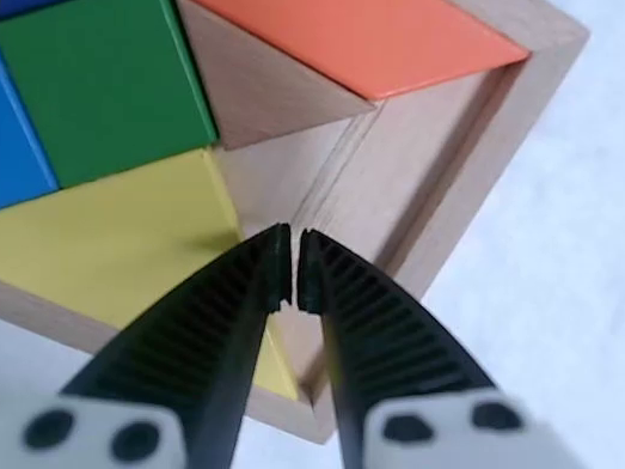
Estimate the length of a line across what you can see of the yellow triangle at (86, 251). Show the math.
Physical size: about 3.5 cm
Endpoints: (67, 189), (109, 323)
Size in pixels = sqrt((109 - 67)^2 + (323 - 189)^2) = 140 px
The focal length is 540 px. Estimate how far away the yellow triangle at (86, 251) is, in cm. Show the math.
Depth = focal length * physical size / size in pixels = 540 * 3.5 / 140 = 13.5 cm
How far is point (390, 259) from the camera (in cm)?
13.6
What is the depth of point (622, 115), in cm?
13.3
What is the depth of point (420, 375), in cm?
8.7
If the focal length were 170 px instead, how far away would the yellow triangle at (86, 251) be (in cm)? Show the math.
Depth = focal length * physical size / size in pixels = 170 * 3.5 / 140 = 4.2 cm
